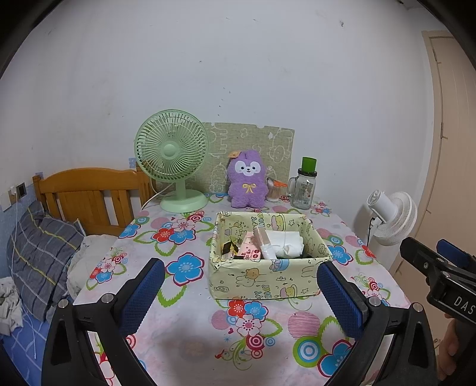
1. The pale yellow fabric box at (281, 278) to the purple plush at (247, 170), how far? In metres, please.
0.432 metres
2. Out of the purple plush and the pale yellow fabric box, which is closer in?
the pale yellow fabric box
3. The purple plush — how wide is it in reality? In metres, please.
0.125 metres
